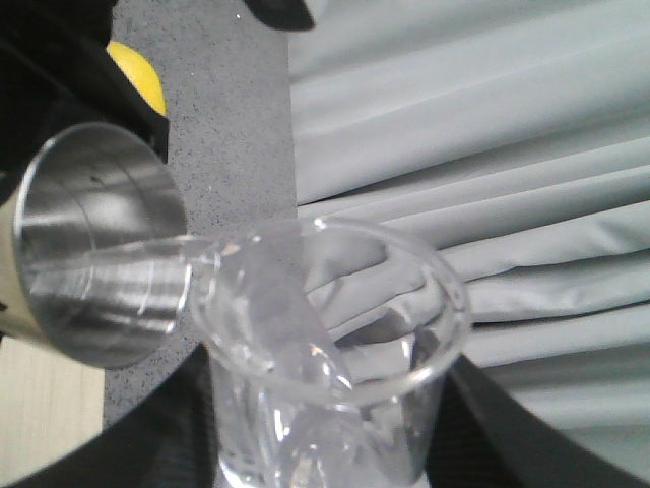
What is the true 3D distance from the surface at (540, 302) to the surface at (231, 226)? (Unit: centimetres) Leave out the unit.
32.1
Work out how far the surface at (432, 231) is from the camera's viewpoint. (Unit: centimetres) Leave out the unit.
57.5
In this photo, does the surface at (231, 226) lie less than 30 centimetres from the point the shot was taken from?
No.
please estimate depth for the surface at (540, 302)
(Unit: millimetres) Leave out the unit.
503
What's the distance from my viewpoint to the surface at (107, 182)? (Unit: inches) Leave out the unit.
4.4
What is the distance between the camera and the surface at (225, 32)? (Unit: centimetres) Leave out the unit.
56.9
